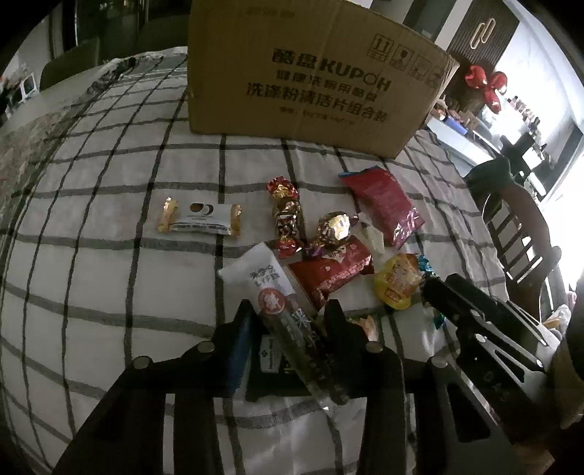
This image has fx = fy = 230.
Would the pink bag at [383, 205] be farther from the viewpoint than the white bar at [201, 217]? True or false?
true
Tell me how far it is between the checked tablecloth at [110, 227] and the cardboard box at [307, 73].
19 centimetres
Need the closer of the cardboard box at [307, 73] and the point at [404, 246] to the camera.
the cardboard box at [307, 73]
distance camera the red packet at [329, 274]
13 centimetres
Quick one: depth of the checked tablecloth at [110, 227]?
13 centimetres
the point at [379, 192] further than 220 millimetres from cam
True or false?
false
